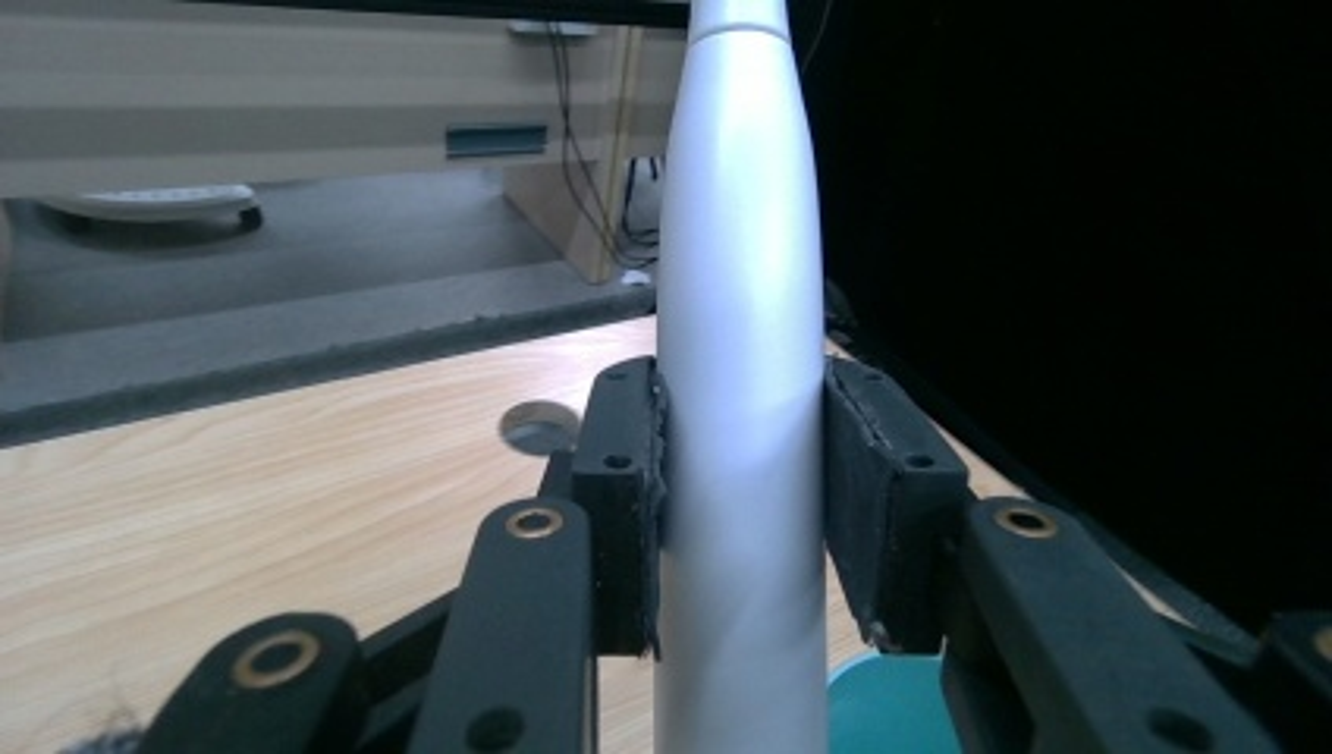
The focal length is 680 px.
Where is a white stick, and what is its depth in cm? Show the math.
Location: (742, 670)
Edge pixels: (664, 377), (821, 377)
Span in the image = 821 - 664 = 157 px
True span ≈ 2.2 cm
Depth = focal length · true span / span in the image = 680 · 2.2 / 157 = 9.5 cm
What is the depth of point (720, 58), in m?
0.104
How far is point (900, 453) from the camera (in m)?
0.078
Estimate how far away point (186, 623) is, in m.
0.276
